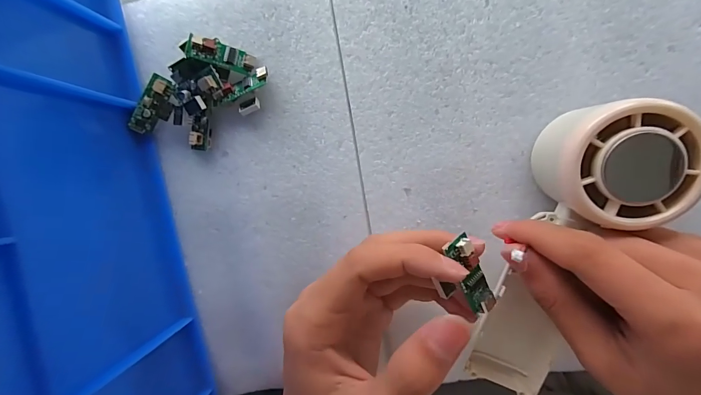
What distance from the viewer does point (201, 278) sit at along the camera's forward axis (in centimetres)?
23.4

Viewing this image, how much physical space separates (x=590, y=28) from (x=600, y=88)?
0.112ft

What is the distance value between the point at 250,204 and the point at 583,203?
183 mm

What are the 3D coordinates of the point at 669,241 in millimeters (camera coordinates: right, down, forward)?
(137, 19, 149)

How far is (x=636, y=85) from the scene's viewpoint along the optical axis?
0.622ft

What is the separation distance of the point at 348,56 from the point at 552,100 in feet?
0.39

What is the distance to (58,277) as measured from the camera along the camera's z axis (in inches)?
6.04

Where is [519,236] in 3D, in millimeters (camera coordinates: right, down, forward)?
(84, 19, 171)

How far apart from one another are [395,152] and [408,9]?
0.08 metres

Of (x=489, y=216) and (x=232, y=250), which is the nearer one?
(x=489, y=216)

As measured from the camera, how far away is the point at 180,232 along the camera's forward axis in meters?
0.23

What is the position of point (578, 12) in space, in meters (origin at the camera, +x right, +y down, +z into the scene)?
(0.127, -0.103, 0.192)

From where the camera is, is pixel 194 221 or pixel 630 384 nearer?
pixel 630 384

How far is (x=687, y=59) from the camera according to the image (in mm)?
188

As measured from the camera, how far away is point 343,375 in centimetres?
15.8

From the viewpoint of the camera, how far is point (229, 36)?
218mm

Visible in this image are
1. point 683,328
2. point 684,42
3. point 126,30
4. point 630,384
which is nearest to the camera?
point 683,328

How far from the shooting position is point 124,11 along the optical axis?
0.745ft

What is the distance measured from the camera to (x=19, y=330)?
132mm

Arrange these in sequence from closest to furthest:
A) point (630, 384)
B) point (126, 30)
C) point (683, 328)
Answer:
point (683, 328) < point (630, 384) < point (126, 30)

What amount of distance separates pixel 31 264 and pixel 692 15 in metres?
0.34

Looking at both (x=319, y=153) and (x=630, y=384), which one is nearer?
(x=630, y=384)

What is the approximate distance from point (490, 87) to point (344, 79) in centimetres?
8.6
